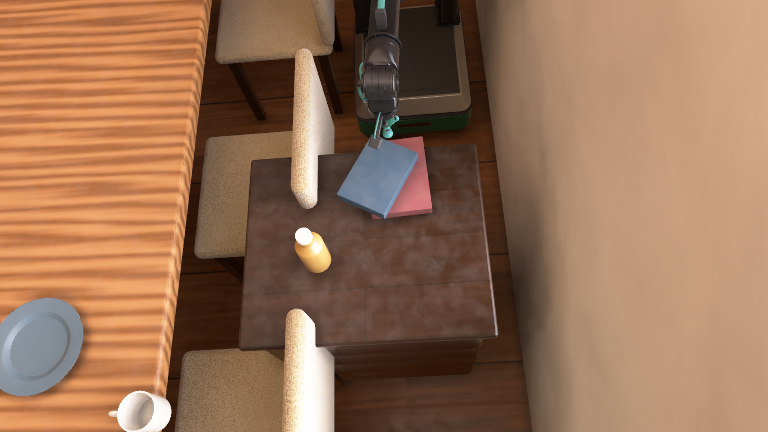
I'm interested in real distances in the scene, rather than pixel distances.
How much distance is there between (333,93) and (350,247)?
3.750 ft

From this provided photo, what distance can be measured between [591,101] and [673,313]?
45.8cm

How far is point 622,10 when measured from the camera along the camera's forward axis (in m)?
0.882

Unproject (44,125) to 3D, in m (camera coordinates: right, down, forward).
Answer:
(-1.051, -0.280, 1.743)

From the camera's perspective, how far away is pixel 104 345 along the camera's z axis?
144.3cm

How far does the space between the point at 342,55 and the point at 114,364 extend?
70.51 inches

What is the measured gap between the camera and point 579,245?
1216 millimetres

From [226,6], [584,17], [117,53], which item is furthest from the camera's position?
[226,6]

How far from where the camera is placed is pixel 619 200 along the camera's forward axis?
95.2cm

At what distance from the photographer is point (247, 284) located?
1.453 m

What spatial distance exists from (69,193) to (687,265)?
159.6 centimetres

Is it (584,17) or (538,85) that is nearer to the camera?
(584,17)

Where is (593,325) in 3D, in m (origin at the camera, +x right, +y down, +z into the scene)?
(0.429, 0.224, 1.152)

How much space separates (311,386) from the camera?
1.302 meters

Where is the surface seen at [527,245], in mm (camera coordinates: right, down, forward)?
(465, 96, 1825)

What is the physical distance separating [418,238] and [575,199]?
1.364 ft

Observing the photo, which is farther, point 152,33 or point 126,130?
point 152,33

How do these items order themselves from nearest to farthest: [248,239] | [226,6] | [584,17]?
1. [584,17]
2. [248,239]
3. [226,6]

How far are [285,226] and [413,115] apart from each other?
100.8 centimetres

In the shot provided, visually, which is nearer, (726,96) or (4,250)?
(726,96)

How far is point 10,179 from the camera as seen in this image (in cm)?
167.4

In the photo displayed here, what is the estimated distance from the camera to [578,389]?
4.285 ft

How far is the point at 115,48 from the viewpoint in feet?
6.052
